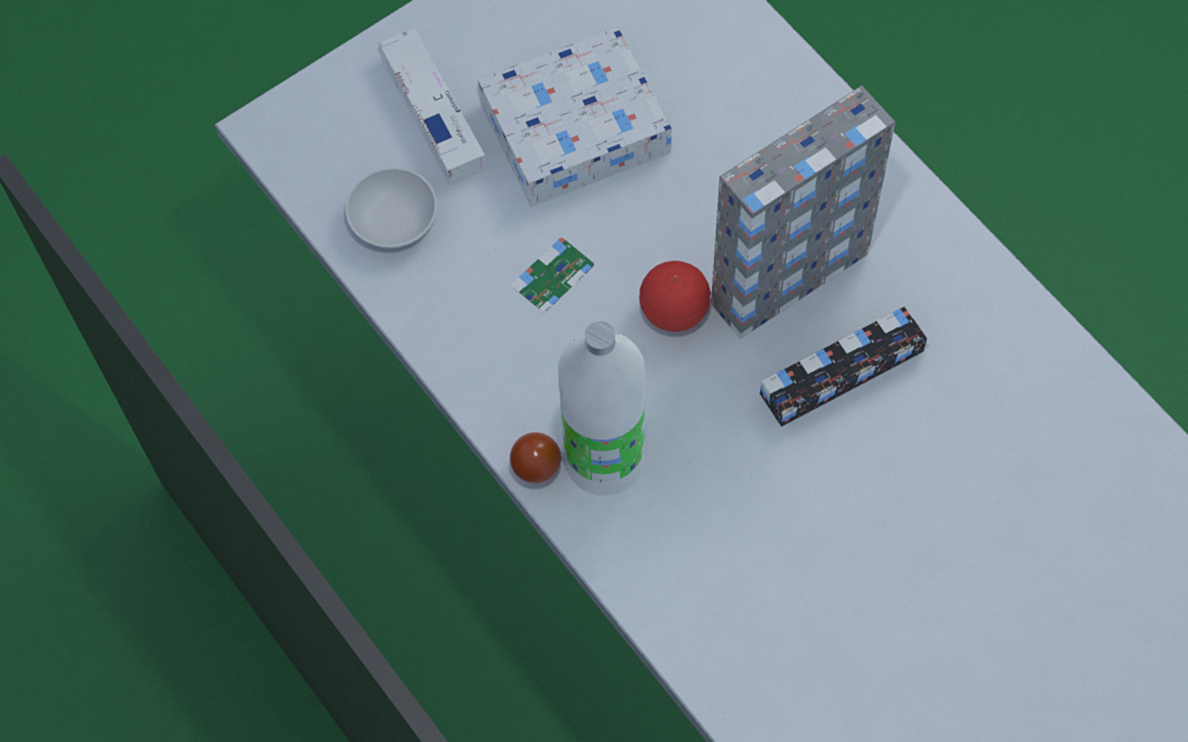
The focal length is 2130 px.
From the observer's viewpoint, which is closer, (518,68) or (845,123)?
(845,123)

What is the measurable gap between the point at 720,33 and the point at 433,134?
37.9 cm

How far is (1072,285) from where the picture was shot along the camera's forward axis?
331.9 cm

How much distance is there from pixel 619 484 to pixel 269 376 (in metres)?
1.099

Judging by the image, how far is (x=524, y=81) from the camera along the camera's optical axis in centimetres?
250.6

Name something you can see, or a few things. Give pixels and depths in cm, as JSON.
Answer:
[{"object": "card", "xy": [552, 275], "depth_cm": 245.8}, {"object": "box", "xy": [574, 116], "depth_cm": 248.4}]

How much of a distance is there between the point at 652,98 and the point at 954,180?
1042mm

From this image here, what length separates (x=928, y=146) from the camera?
135.07 inches

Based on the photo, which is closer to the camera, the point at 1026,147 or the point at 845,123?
the point at 845,123

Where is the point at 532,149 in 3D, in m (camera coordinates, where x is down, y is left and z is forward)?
(-0.256, 0.071, 2.466)

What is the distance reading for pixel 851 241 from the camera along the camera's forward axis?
2.395 m

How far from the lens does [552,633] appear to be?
309.4cm

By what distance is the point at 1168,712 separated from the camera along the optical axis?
7.301 feet

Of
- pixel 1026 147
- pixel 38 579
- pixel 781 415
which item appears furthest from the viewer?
pixel 1026 147

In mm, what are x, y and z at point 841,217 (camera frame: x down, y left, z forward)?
(-167, -269, 2317)

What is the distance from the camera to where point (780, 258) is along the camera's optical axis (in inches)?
90.53

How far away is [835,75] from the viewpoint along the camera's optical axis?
101.08 inches

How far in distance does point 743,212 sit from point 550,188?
0.368 m
